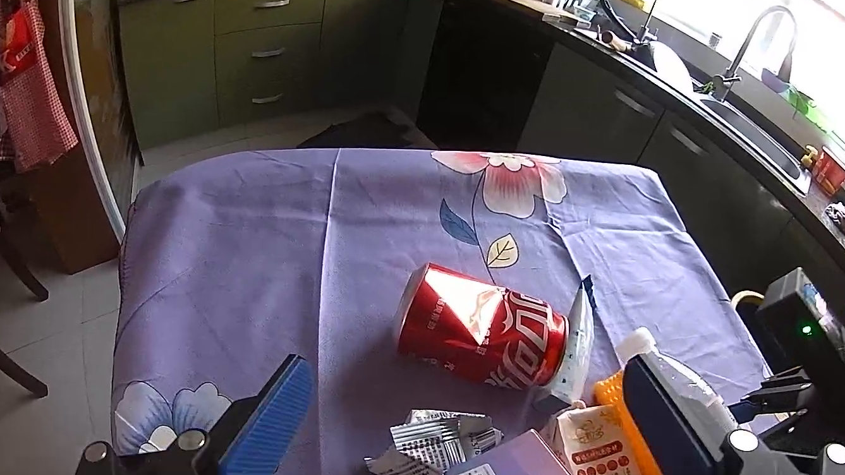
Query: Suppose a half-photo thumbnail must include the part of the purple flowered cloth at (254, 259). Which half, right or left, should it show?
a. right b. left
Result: b
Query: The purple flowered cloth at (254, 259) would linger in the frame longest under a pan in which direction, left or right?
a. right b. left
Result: b
